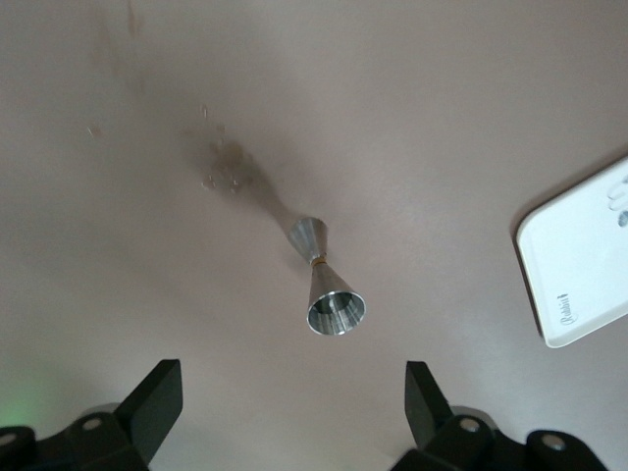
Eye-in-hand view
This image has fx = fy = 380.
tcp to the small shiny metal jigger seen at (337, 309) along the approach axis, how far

approximately 15.2 cm

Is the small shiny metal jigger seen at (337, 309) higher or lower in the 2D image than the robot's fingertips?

higher

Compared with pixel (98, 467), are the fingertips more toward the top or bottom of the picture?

top

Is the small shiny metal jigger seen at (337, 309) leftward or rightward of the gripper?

right

